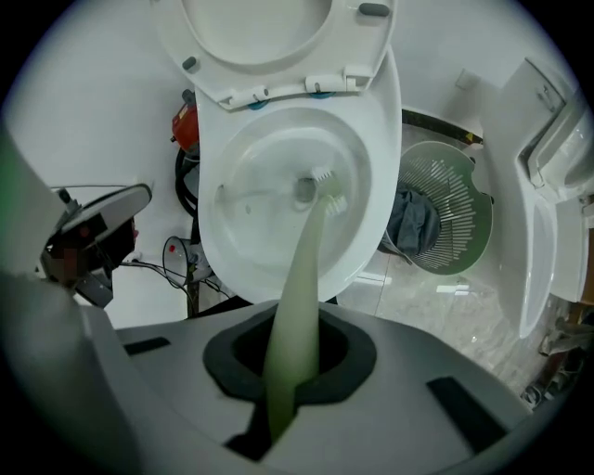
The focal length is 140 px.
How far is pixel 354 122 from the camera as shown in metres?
0.190

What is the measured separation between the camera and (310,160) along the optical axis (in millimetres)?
352

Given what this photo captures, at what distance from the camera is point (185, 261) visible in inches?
24.12

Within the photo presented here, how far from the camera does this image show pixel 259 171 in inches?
14.10

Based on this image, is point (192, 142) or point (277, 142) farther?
point (192, 142)

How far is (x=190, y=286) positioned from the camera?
0.719 metres

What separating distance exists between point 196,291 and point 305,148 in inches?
39.27

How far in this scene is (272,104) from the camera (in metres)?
0.234

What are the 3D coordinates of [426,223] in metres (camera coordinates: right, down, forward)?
(0.461, -0.036, 0.393)

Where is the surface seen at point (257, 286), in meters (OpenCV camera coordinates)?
(-0.068, 0.092, 0.230)

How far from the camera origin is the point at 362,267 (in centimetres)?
18.2

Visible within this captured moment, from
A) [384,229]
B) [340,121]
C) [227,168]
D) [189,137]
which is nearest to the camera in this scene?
[384,229]

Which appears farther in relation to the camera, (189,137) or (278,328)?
(189,137)

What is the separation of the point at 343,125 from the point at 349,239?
7.93 inches

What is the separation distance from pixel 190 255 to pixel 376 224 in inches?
31.14

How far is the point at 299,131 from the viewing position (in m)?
0.284

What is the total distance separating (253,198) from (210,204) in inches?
4.55
